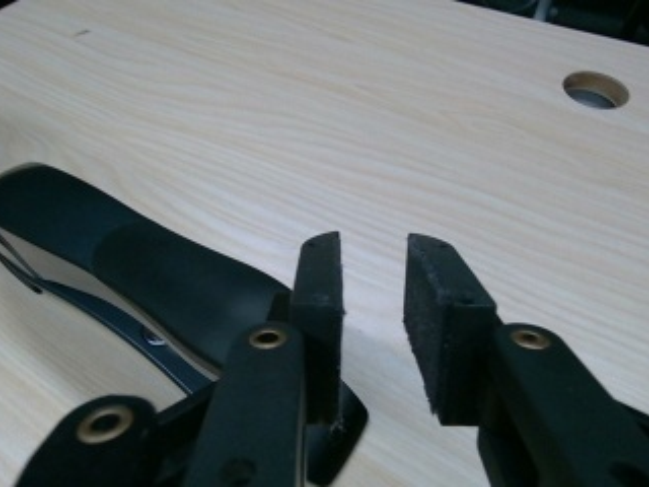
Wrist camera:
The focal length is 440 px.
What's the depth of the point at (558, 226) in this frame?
about 26.7 cm
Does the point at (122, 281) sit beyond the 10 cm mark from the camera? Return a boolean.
true
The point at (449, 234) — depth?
about 26.6 cm
